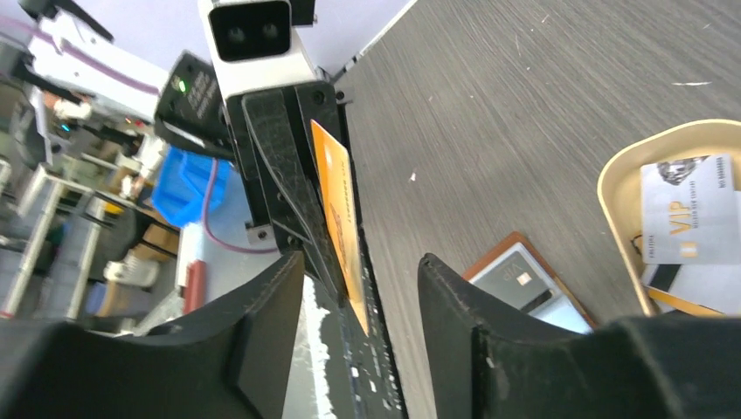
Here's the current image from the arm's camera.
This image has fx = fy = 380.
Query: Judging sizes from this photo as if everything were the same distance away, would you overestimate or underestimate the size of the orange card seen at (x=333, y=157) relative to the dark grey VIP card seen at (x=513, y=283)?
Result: overestimate
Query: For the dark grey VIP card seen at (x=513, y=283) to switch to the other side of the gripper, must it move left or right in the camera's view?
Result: left
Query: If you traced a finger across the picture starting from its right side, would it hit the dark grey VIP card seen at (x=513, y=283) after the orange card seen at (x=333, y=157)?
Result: no
